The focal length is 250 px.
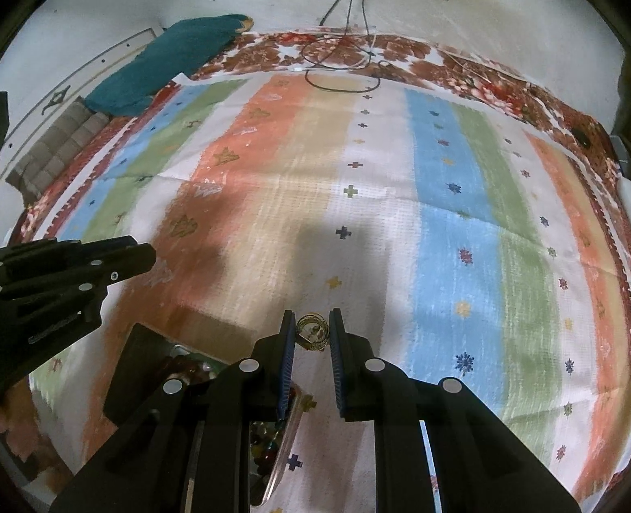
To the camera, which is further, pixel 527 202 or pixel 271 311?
pixel 527 202

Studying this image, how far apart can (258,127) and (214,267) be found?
25.9 cm

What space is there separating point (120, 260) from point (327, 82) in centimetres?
54.2

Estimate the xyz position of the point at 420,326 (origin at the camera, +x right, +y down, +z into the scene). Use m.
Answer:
(0.096, 0.064, 0.209)

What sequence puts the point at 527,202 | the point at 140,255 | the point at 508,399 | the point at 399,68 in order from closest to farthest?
the point at 140,255
the point at 508,399
the point at 527,202
the point at 399,68

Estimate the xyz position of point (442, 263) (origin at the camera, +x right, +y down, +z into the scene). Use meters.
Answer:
(0.133, 0.007, 0.238)

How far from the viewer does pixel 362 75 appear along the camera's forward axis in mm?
490

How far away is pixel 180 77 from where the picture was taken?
52.0 cm

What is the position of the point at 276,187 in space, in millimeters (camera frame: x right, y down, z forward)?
(-49, -85, 300)

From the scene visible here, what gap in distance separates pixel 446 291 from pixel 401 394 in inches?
7.64

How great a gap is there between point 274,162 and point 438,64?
64.9 cm

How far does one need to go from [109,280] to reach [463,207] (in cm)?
35.2

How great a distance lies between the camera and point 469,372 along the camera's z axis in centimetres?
18.2

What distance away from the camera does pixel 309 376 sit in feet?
0.640

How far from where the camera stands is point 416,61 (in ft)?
1.731

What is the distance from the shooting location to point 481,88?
0.485 m

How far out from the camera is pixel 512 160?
343mm

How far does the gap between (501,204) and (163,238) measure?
1.497 ft

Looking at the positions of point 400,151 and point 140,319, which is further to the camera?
point 400,151

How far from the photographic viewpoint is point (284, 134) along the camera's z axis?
1.172ft

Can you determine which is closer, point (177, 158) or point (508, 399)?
point (508, 399)

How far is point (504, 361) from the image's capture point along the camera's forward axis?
0.183 meters

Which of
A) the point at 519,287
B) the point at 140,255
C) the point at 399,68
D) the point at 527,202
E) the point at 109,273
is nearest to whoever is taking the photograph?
the point at 109,273
